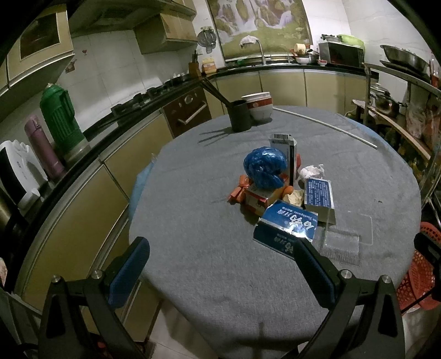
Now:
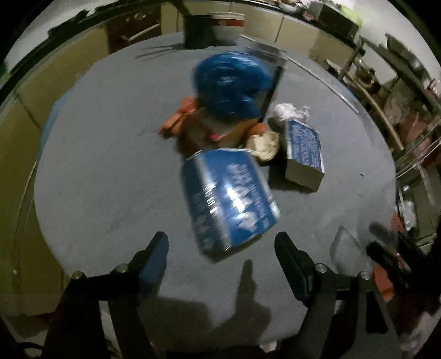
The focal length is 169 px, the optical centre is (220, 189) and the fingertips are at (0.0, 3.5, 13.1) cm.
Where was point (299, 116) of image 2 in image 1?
[316, 173]
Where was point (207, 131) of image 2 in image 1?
[258, 198]
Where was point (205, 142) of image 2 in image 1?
[258, 204]
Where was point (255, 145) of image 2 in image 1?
[289, 201]
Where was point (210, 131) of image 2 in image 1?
[260, 197]
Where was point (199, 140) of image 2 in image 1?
[255, 204]
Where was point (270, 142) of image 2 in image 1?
[299, 197]
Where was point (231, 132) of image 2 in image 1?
[272, 196]
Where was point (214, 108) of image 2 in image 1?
[259, 185]
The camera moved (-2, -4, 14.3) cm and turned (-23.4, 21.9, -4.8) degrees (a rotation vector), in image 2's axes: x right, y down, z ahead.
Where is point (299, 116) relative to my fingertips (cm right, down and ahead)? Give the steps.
In image 1: (316, 173)
Lens distortion: too large to triangulate
Estimated depth ~ 19.9 cm
Right of the camera ~ 10.8 cm
Down from the camera ~ -10.0 cm
Offset = (right, down, depth) - fingertips = (10.8, -10.0, 19.9) - (0.0, 3.5, 13.1) = (10.8, -13.5, 6.8) cm
Between the fingers? no
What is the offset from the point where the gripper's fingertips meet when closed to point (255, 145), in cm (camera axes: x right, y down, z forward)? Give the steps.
In image 1: (289, 201)
Lens distortion: too large to triangulate
Estimated depth ~ 16.4 cm
Right of the camera = (x - centre x) * depth / focal length = (255 - 220) * 16.4 / 169 = 3.4 cm
Down from the camera = (y - centre y) * depth / focal length = (145 - 189) * 16.4 / 169 = -4.3 cm
Offset = (right, down, depth) - fingertips = (3.4, -4.3, 16.4) - (0.0, 3.5, 13.1) = (3.4, -7.8, 3.3) cm
Between the fingers? no
